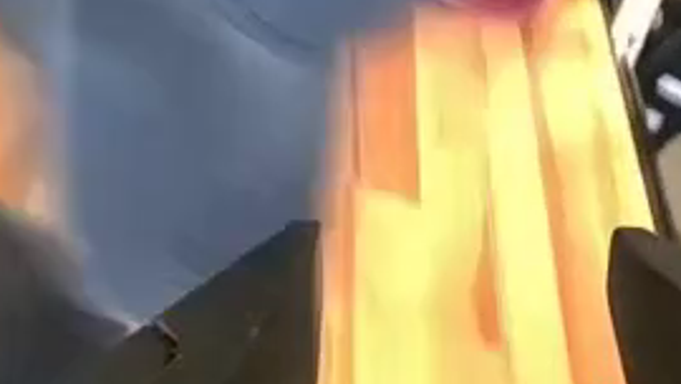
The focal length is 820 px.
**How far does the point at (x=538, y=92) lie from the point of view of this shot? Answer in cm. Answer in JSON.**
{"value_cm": 52.8}

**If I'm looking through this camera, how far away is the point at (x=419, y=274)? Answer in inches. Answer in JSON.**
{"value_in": 15.5}

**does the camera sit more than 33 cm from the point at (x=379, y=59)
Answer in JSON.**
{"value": true}

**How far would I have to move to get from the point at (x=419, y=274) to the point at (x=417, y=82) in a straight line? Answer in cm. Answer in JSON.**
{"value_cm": 12.6}

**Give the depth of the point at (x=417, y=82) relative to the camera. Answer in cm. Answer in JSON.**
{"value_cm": 46.8}

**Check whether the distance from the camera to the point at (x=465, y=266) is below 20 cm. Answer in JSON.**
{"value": false}

